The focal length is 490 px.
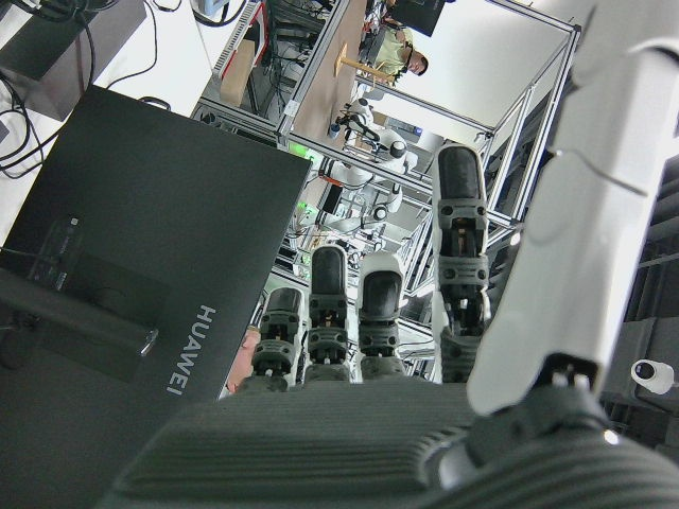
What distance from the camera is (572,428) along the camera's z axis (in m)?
0.07

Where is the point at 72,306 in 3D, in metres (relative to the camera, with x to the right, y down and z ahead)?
(-0.276, 0.050, 0.505)

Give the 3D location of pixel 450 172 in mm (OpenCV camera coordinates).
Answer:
(42, -33, 191)

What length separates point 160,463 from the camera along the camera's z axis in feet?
0.28

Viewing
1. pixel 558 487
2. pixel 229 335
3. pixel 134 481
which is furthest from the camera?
pixel 229 335

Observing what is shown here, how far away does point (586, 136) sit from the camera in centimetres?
8.2

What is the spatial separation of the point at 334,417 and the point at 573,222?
56 millimetres

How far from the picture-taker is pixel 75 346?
57.4 centimetres

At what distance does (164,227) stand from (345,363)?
0.43 m

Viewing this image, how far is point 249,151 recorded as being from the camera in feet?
2.02

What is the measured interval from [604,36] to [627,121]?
0.02m

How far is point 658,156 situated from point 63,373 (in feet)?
2.08

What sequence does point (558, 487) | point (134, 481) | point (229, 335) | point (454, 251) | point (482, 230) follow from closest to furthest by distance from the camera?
point (558, 487)
point (134, 481)
point (454, 251)
point (482, 230)
point (229, 335)

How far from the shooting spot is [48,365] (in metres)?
0.57

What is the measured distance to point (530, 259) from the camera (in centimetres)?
8.6

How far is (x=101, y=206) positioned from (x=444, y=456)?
0.62 metres

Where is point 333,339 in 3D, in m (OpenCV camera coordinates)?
(-0.003, 0.035, 0.213)

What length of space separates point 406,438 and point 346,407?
0.051 ft

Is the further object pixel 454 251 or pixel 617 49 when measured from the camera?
pixel 454 251

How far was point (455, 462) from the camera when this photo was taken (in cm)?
7.8

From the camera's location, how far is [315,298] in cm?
22.9

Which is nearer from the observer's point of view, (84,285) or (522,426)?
(522,426)

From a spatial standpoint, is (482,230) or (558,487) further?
(482,230)
